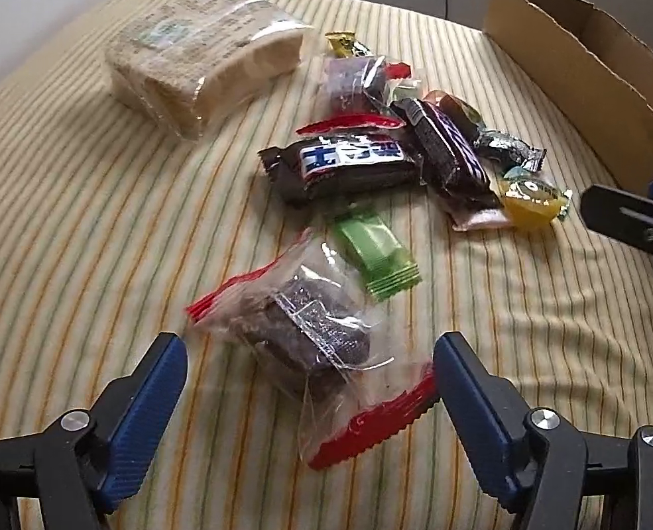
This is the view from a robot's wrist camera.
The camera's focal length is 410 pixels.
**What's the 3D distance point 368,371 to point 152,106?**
6.5 in

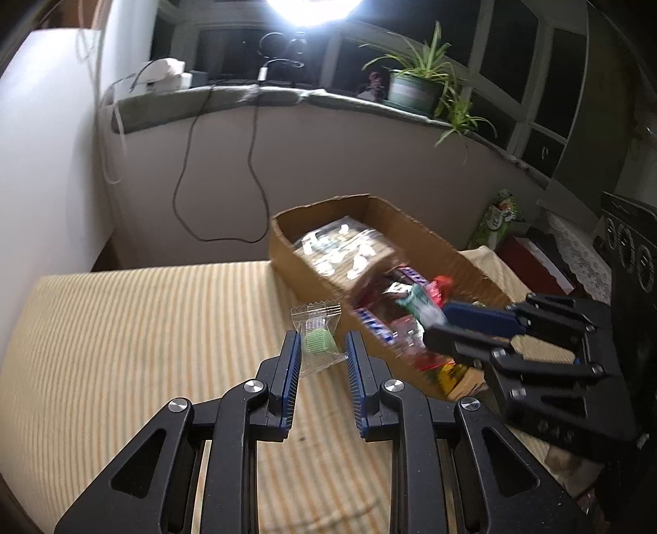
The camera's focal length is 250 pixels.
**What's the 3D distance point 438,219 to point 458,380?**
26.1 in

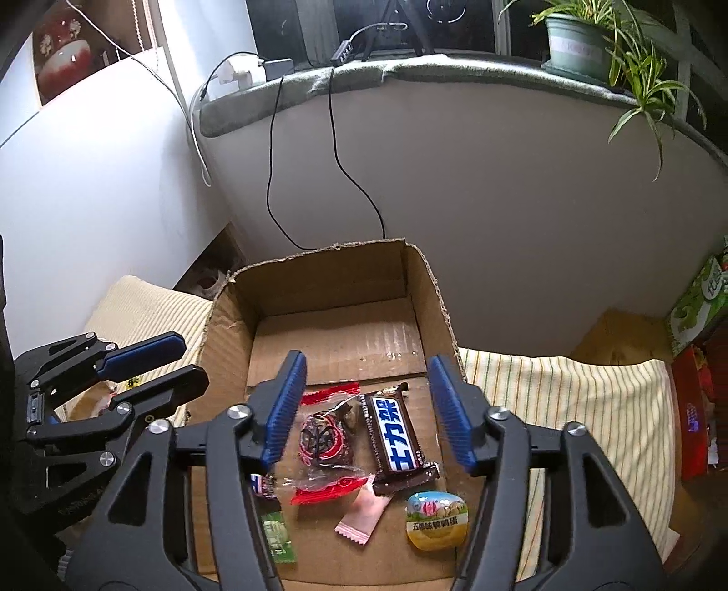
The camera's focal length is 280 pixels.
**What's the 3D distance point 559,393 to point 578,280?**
16.0 in

